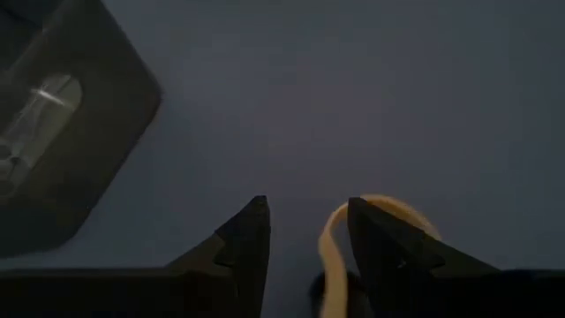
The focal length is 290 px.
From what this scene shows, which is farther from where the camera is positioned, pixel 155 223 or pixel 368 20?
pixel 368 20

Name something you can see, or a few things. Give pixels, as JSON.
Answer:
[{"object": "tan band", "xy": [331, 252]}]

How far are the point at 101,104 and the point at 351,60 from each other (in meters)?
0.143

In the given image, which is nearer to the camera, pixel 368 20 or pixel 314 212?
pixel 314 212

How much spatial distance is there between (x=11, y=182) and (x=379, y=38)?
20.4 cm

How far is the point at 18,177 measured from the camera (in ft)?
0.401

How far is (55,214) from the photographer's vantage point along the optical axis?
0.146 meters

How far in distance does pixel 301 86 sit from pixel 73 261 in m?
0.163

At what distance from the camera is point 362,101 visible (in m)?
0.168

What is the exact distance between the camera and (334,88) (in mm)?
172

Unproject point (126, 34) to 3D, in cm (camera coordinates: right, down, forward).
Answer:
(-10.9, -8.8, 19.5)

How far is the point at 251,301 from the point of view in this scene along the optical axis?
2.96 inches

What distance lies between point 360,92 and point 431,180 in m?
0.064

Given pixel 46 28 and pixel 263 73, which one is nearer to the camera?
pixel 46 28

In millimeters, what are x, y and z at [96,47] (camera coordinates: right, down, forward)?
(-87, -53, 131)

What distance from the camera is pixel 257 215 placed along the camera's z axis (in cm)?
8.7

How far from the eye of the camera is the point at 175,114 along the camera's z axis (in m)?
0.176

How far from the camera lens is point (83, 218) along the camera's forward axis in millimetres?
161
